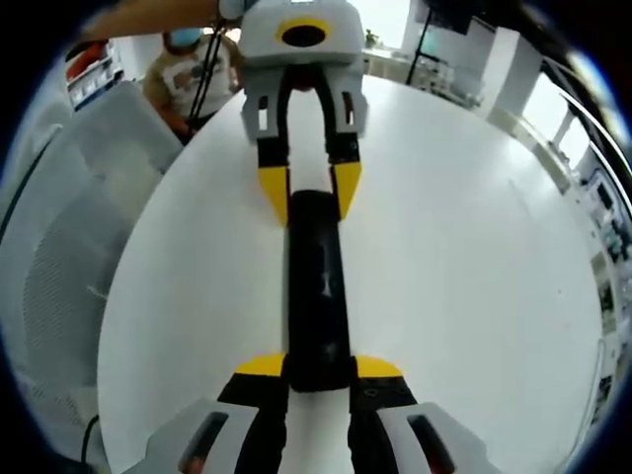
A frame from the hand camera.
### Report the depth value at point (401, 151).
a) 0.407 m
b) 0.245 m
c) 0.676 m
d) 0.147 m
b

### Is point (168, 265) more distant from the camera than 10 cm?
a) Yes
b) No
a

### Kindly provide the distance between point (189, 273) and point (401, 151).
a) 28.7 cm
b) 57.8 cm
a

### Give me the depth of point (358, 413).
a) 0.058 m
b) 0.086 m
a

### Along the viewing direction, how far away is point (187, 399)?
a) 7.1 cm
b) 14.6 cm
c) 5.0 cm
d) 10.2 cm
d

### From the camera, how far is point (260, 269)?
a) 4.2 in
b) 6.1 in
b

